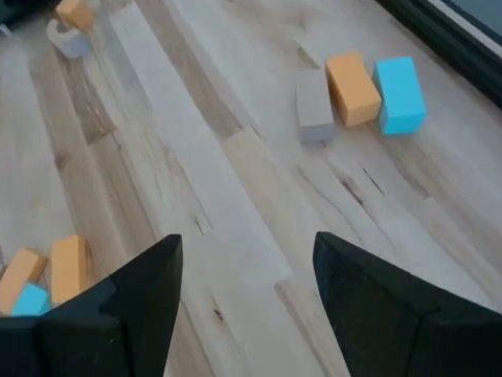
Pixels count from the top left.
Gripper-frame vertical error to the orange block at (355, 94)? Reply in plain English.
Answer: It's 3.0 centimeters up.
How far must the arm move sideways so the gripper is aligned with the tan block at (69, 247)? Reply in plain English.
Answer: It comes to 15.4 centimeters left.
how much do we translate the arm in the plane perpendicular to the gripper's axis to target the teal block at (394, 76)
Reply in plain English.
Answer: Needs 14.7 centimeters right and 4.6 centimeters up to point at the teal block at (394, 76).
